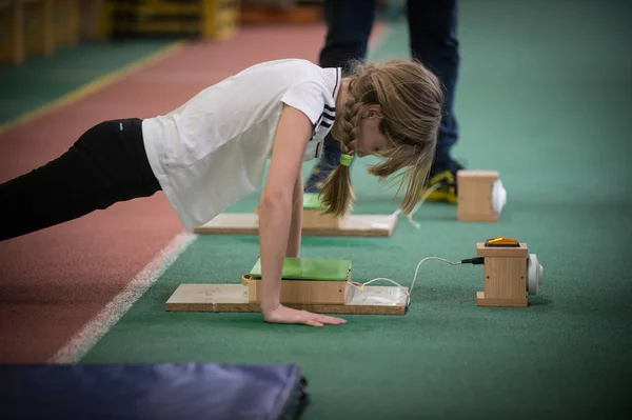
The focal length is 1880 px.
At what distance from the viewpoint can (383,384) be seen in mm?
4301

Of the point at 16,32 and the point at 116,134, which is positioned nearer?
the point at 116,134

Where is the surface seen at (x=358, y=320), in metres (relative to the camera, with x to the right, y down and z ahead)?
(0.12, 0.30, 5.12)

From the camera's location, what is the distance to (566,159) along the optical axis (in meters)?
9.52

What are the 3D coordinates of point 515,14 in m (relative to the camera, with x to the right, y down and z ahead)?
(2.62, -2.58, 24.75)

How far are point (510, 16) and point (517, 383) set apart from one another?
66.8 ft

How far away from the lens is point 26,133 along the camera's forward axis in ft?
34.5

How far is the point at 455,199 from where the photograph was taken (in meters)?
7.86

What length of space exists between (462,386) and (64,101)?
337 inches

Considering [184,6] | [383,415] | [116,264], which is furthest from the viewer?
[184,6]

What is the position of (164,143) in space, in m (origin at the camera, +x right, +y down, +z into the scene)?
(-0.42, -0.19, 5.26)

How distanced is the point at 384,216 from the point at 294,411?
3.44 m

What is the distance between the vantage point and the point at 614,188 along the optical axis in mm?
8311

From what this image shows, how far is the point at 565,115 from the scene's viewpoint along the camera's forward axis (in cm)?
1189

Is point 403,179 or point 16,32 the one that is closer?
point 403,179

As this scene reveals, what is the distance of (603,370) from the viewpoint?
4.47 metres

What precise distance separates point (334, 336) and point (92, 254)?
70.8 inches

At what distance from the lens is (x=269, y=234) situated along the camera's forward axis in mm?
4787

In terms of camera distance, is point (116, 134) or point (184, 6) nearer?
point (116, 134)

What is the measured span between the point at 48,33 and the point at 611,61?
5.13m

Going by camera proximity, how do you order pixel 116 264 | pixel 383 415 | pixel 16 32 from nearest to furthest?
pixel 383 415 → pixel 116 264 → pixel 16 32

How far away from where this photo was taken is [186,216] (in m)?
5.34

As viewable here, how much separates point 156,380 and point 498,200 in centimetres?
325
